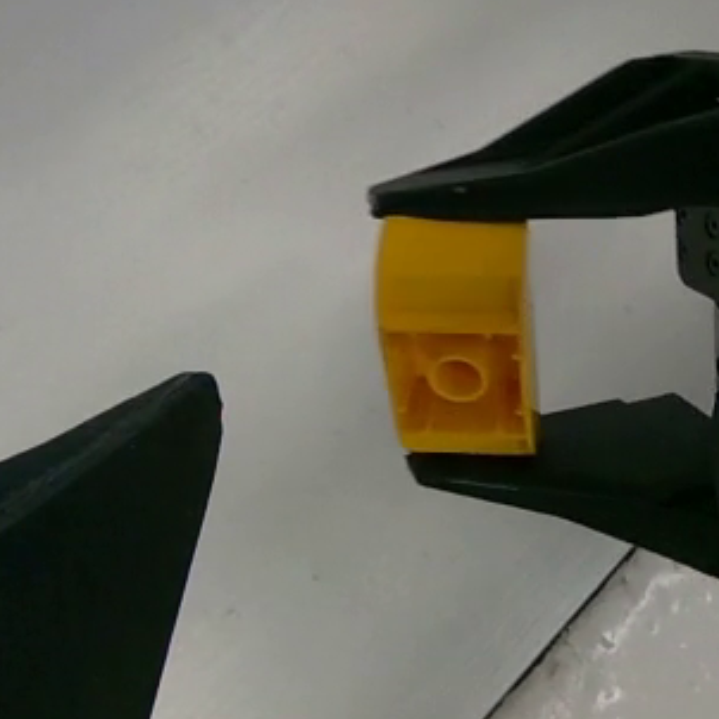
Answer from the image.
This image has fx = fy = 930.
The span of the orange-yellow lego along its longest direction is 5 cm.
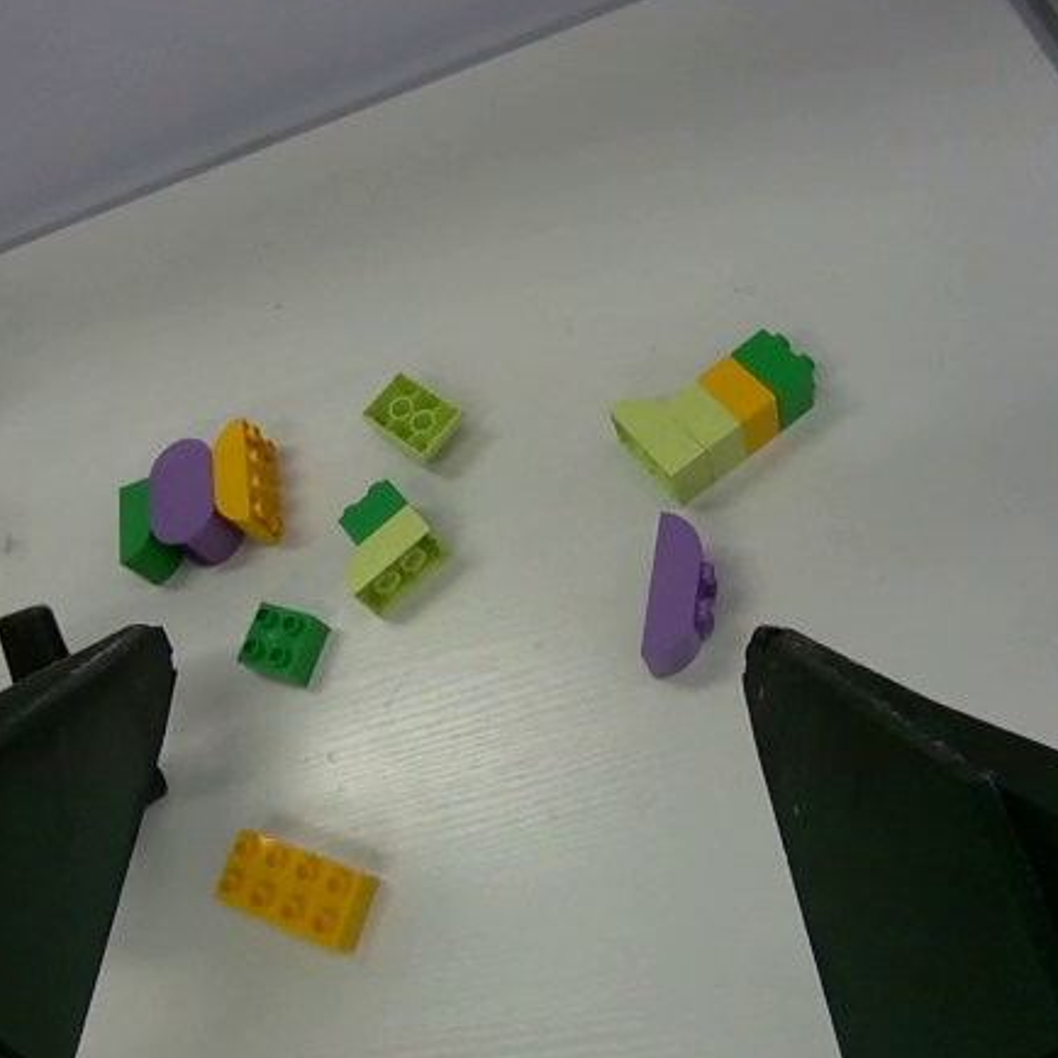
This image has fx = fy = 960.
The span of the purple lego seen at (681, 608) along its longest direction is 6 cm.
